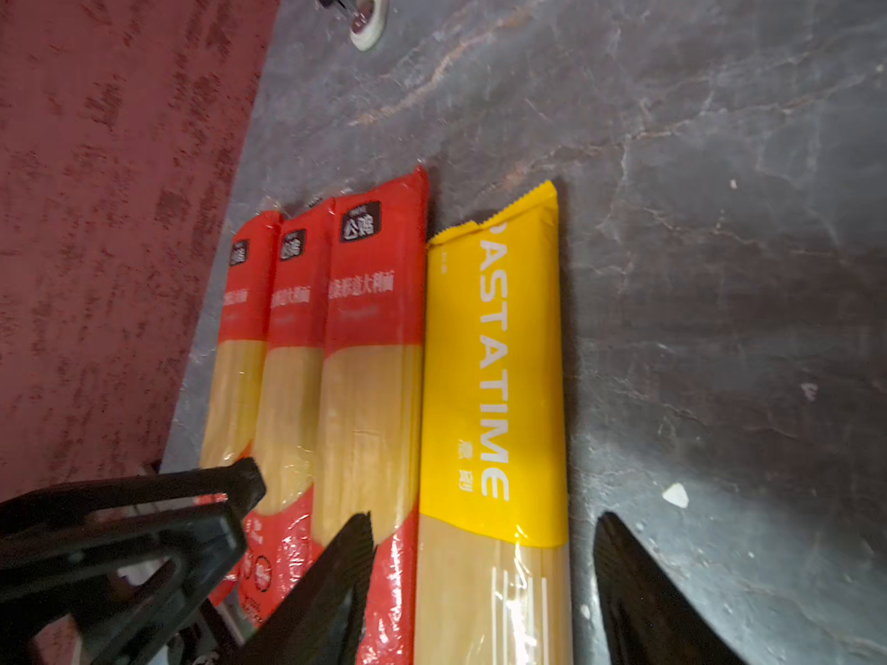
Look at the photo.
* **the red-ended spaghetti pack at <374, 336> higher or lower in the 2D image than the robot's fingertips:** higher
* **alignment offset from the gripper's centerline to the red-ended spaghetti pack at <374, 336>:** 5.9cm to the left, 2.1cm down
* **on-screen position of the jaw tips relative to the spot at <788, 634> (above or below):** above
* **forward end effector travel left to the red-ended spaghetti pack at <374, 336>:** 13.8cm
